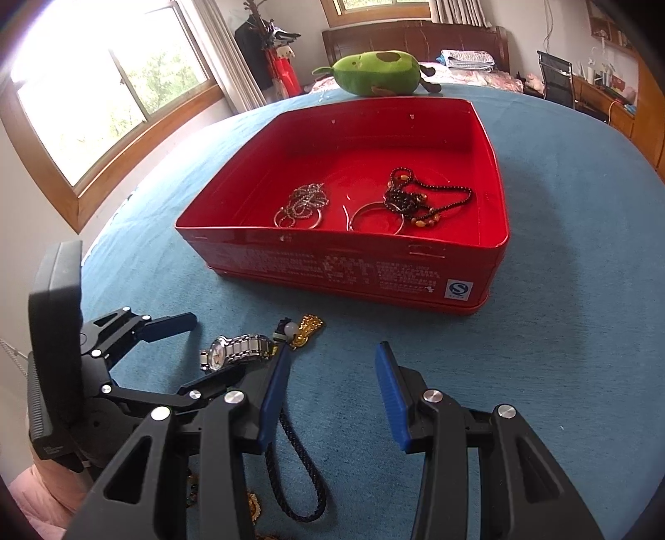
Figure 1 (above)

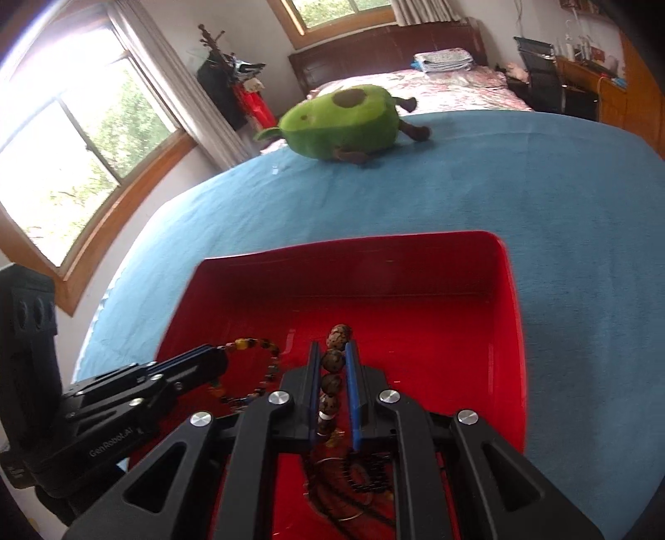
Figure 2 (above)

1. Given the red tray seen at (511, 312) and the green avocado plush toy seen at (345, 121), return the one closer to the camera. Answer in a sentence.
The nearer to the camera, of the red tray seen at (511, 312) and the green avocado plush toy seen at (345, 121), is the red tray.
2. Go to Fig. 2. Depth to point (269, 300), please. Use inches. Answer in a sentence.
The distance between the lens and point (269, 300) is 9.7 inches.
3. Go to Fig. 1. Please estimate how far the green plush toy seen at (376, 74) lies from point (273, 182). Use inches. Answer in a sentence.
The distance from the green plush toy seen at (376, 74) to point (273, 182) is 12.8 inches.
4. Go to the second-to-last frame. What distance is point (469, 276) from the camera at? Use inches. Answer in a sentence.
Point (469, 276) has a depth from the camera of 4.8 inches.
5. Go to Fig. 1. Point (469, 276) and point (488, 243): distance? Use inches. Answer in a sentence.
Point (469, 276) and point (488, 243) sit about 2.0 inches from each other.
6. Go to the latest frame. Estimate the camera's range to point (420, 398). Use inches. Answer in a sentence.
The depth at point (420, 398) is 5.9 inches.
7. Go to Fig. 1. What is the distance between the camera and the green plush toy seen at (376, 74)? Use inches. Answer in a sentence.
Measured from the camera, the green plush toy seen at (376, 74) is 14.5 inches away.
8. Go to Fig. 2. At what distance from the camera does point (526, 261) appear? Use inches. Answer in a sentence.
The estimated depth of point (526, 261) from the camera is 6.5 inches.
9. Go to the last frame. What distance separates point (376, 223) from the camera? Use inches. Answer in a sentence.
From the lens, point (376, 223) is about 10.0 inches away.
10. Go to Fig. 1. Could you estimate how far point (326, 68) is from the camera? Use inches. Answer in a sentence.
As far as I can tell, point (326, 68) is 16.0 inches from the camera.
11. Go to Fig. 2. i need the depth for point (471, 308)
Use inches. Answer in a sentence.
The camera sees point (471, 308) at a depth of 6.7 inches.
